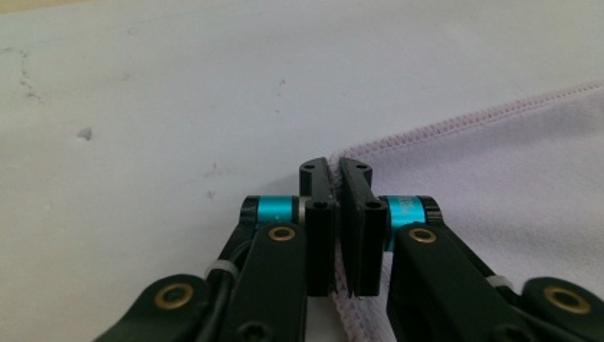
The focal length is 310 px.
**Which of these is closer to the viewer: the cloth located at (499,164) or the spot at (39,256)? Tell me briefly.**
Pretty sure it's the spot at (39,256).

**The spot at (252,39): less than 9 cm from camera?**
No

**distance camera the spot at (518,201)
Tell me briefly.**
I'd estimate 11.9 cm.

